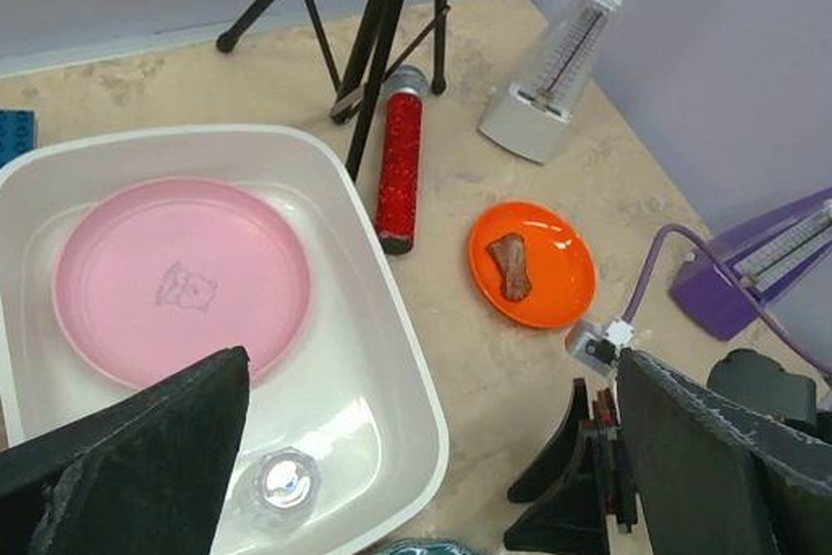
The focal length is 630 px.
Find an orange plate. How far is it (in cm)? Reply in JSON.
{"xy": [560, 269], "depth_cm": 70.3}
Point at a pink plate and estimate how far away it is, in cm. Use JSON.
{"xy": [183, 269], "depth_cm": 54.6}
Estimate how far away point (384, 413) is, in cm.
54.7
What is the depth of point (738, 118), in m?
0.78
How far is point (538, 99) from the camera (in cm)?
72.2
